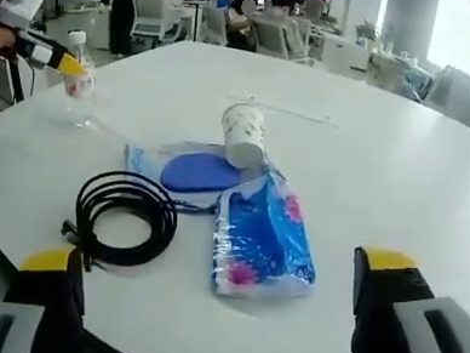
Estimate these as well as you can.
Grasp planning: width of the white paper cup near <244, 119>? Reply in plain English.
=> The span of the white paper cup near <244, 119> from edge to edge is 5.8 centimeters.
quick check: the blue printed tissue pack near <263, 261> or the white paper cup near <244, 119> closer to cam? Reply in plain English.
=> Of the blue printed tissue pack near <263, 261> and the white paper cup near <244, 119>, the camera is closer to the blue printed tissue pack.
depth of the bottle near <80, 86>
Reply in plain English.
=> Looking through the camera, the bottle near <80, 86> is about 40.0 centimeters away.
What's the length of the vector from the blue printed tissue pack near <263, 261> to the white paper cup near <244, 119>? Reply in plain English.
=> Between the blue printed tissue pack near <263, 261> and the white paper cup near <244, 119>, the distance is 20.8 centimeters.
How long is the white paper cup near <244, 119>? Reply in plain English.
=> The length of the white paper cup near <244, 119> is about 9.6 centimeters.
